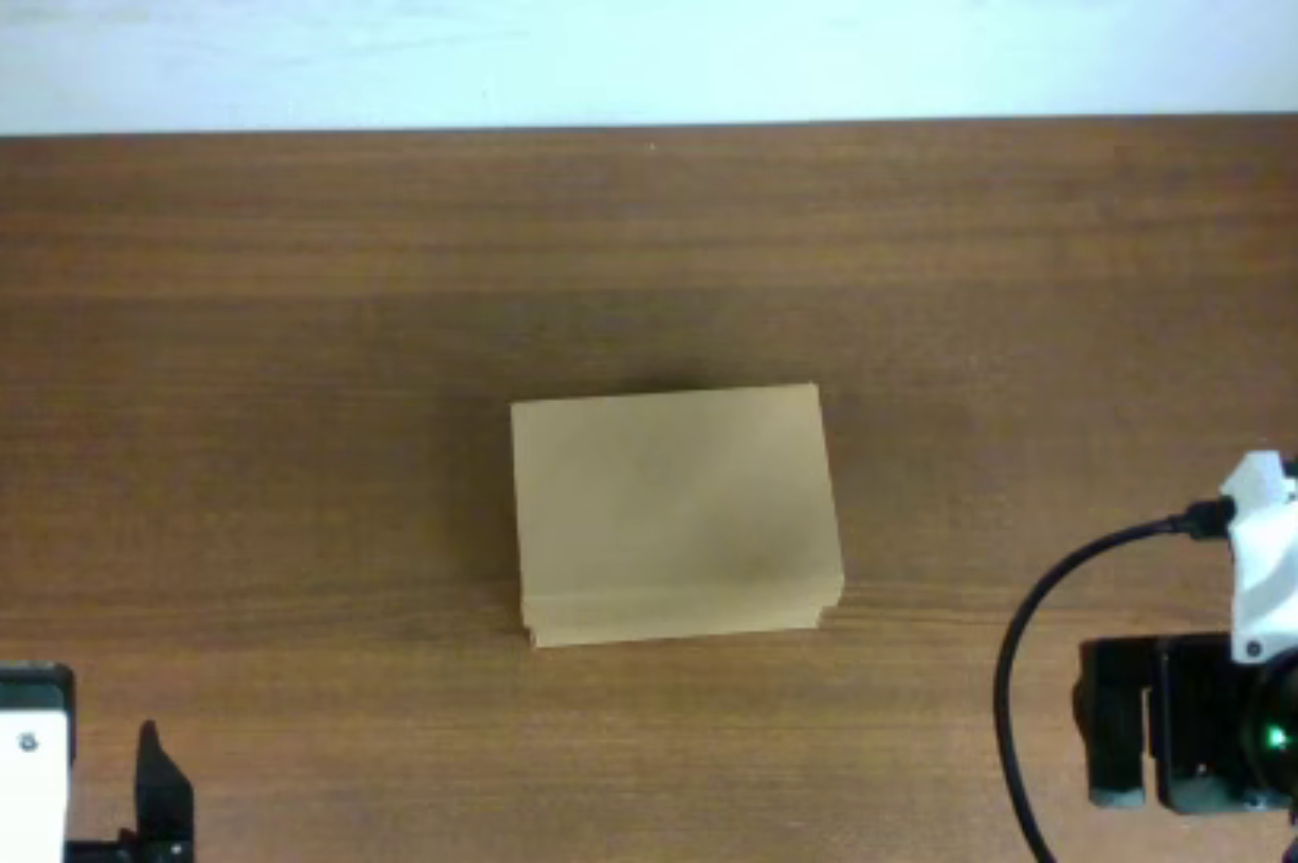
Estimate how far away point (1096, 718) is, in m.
0.56
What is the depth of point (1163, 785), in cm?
54.0
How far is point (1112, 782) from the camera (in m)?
0.56
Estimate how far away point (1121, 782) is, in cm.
56.4
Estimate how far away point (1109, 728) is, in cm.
55.7
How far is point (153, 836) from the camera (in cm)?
57.0
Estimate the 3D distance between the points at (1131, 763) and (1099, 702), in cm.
2.9
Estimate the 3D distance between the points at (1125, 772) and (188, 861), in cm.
36.9
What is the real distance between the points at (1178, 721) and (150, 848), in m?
0.40
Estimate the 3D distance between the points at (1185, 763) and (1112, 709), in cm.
3.4
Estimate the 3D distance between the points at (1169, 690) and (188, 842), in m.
0.38
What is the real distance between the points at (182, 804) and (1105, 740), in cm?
35.8
